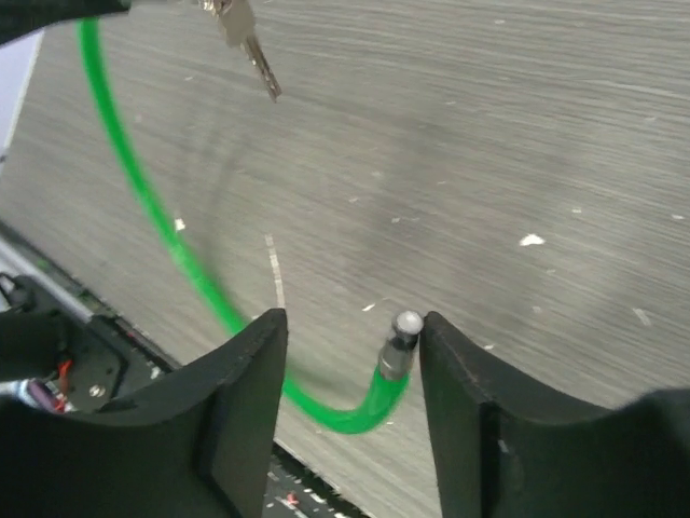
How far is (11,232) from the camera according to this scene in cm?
53.9

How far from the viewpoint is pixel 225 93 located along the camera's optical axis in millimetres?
381

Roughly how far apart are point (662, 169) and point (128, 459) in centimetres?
25.7

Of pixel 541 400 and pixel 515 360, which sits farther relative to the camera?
pixel 515 360

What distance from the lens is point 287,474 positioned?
0.316 m

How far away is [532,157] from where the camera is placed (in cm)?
25.5

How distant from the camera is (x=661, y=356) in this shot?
0.707 feet

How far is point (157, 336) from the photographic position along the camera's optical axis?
1.297ft

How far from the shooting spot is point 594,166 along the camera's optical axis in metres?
0.239

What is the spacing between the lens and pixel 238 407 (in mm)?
91

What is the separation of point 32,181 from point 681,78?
1.944 ft

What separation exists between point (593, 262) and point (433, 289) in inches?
3.43

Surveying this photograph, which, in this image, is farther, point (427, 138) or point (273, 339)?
point (427, 138)

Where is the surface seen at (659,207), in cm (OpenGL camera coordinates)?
(15.4, 2.5, -22.2)

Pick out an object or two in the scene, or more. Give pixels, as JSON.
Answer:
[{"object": "green cable", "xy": [345, 422]}]

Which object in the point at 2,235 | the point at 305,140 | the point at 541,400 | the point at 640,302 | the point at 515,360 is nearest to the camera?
the point at 541,400

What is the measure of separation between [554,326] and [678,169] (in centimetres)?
9.6

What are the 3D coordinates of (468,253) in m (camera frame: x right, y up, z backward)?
(0.072, 0.003, -0.268)
